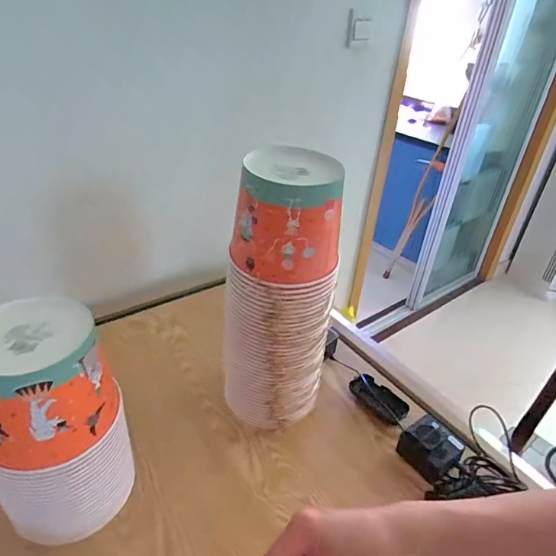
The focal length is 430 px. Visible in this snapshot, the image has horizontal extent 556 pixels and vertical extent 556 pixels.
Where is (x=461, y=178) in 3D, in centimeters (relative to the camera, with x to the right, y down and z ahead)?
(90.2, -48.9, 211.0)

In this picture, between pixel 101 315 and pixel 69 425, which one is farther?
pixel 101 315

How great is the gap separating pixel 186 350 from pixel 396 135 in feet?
6.733

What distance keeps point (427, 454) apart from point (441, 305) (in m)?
2.082

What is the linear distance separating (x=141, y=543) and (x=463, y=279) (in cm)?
239.4

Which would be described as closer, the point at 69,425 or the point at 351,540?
the point at 351,540

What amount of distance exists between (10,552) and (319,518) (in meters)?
0.433

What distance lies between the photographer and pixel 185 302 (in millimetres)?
930

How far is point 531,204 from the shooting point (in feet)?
8.032

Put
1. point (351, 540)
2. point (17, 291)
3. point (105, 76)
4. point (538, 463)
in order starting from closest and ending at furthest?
point (351, 540), point (105, 76), point (17, 291), point (538, 463)

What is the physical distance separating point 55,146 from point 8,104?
0.292 ft

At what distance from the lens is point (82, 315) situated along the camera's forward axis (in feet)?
1.623

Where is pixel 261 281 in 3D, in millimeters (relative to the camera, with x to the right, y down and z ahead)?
(-21, 4, 562)

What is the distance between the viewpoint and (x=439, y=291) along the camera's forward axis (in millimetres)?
2520

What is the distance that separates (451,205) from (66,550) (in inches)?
85.54

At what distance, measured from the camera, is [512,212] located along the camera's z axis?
2.446m

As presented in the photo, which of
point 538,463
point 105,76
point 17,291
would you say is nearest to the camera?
point 105,76

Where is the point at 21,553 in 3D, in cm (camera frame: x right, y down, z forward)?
(-32.0, 34.2, 53.4)

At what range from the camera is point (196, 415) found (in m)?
0.720

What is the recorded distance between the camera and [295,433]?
710mm

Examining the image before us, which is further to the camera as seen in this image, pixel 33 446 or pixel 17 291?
pixel 17 291

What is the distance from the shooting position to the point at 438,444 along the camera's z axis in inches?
26.31

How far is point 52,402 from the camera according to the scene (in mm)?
440
